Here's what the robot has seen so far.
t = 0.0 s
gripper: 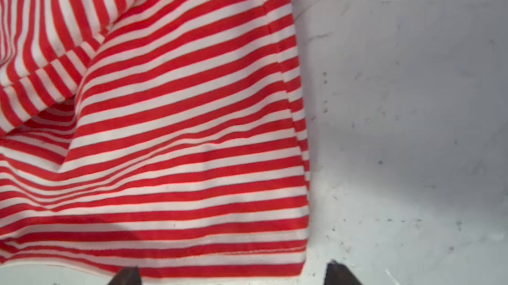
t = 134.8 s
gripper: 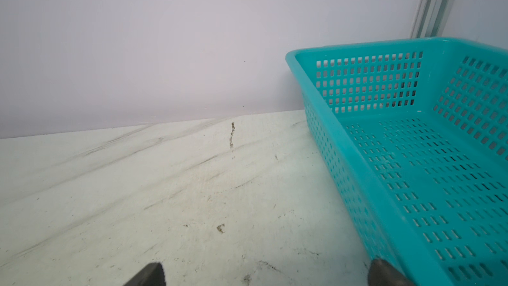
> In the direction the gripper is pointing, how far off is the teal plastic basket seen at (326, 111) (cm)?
10.4 cm
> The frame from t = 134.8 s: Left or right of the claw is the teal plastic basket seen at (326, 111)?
right
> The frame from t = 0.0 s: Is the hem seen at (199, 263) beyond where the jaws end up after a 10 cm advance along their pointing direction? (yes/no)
no
